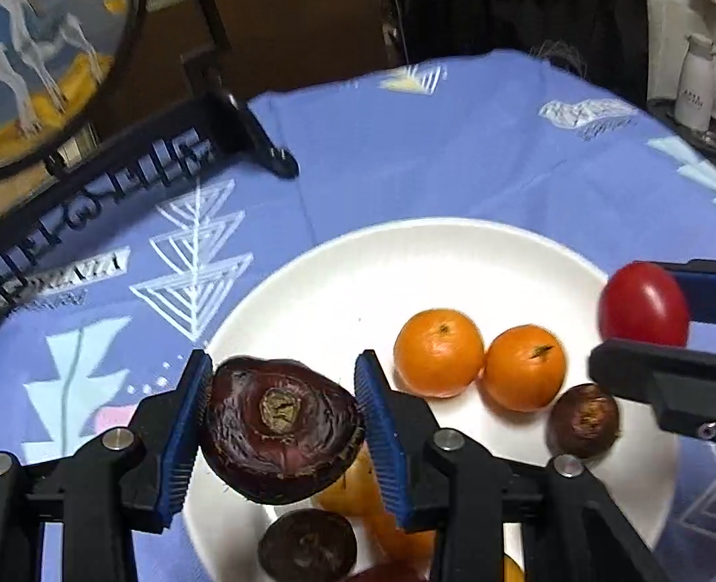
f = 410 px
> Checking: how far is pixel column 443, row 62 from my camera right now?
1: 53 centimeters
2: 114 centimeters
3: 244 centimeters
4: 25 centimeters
1
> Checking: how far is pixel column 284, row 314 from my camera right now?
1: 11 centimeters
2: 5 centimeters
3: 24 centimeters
3
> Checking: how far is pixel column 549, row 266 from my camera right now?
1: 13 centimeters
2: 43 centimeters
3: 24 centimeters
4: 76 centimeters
3
